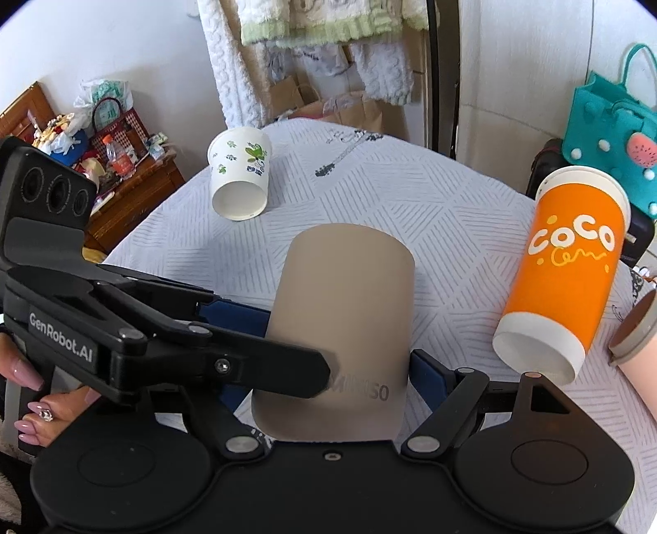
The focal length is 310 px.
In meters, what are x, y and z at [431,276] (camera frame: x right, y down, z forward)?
(0.076, 0.006, 0.217)

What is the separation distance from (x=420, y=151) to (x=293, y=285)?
25.2 centimetres

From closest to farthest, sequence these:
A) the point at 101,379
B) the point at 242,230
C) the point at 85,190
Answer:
the point at 101,379
the point at 85,190
the point at 242,230

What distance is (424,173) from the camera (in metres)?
0.29

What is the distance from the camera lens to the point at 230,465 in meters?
0.05

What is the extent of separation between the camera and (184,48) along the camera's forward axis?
95.7 centimetres

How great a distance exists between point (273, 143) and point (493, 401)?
14.78 inches

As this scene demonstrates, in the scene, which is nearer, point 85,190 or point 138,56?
point 85,190

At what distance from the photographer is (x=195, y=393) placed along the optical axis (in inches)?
2.95

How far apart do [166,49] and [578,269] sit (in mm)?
1450

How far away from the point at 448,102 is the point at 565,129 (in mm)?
530

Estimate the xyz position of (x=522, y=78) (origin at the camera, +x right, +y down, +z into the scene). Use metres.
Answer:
(0.496, -0.498, 0.561)

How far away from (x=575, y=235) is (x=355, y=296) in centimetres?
14.0

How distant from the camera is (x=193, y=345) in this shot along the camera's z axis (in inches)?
3.35

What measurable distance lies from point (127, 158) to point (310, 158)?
86.8cm

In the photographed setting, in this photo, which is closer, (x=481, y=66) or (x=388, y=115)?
(x=481, y=66)

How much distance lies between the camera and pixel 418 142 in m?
1.10

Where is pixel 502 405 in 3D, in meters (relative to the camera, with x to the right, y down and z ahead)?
(0.054, 0.042, 0.077)

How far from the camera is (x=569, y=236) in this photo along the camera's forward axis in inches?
5.50

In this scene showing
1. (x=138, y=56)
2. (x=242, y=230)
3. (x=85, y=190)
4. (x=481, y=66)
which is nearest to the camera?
(x=85, y=190)

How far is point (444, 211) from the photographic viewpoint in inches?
9.97

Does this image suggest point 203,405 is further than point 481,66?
No

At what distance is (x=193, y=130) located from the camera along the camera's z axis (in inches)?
47.71
